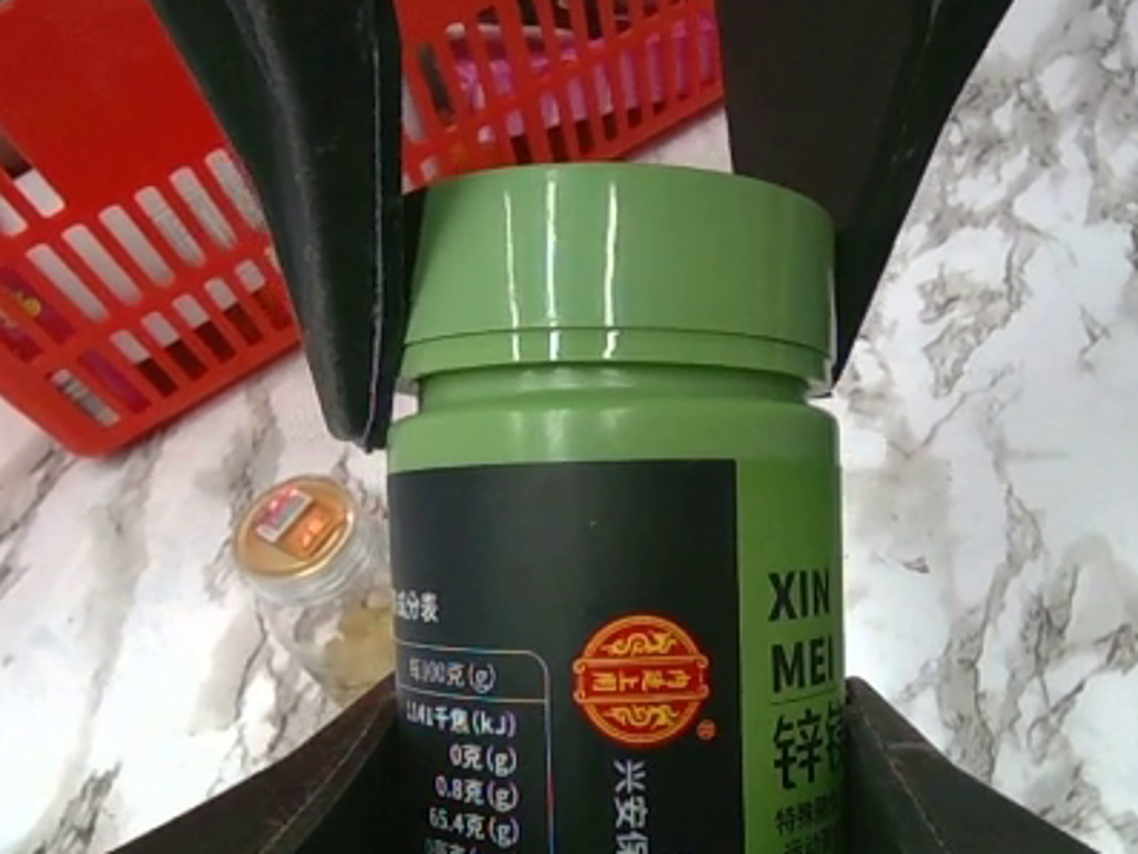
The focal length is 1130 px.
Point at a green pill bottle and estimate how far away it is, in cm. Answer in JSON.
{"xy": [614, 697], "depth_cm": 10.1}
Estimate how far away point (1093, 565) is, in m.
0.389
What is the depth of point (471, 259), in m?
0.102
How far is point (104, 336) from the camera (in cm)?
45.0
